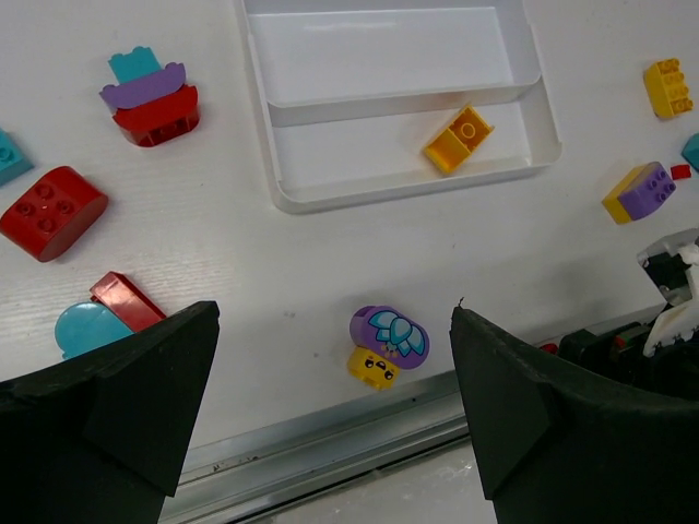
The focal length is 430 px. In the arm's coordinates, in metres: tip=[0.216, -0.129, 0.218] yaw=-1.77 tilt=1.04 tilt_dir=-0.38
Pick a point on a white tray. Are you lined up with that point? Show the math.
White tray: pixel (329, 197)
Where the gripper would land if it went straight down: (269, 317)
Gap right in the picture ≈ 0.039 m
Gap up in the picture ≈ 0.093 m
Picture right, in the arm's axes = (cos(yaw), sin(yaw)) = (cos(-1.77), sin(-1.77)) = (-0.198, -0.980)
Picture up, in the arm's axes = (-sin(yaw), cos(yaw)) = (0.980, -0.198)
Move = gap right × picture right + gap up × picture up = 0.039 × (-0.198, -0.980) + 0.093 × (0.980, -0.198) = (0.083, -0.057) m
New position = tip + move = (0.216, -0.129) + (0.083, -0.057) = (0.299, -0.186) m
Distance to move = √(0.083² + (-0.057)²) = 0.101 m
Lined up (within 0.02 m)? 0.101 ≥ 0.02, so no
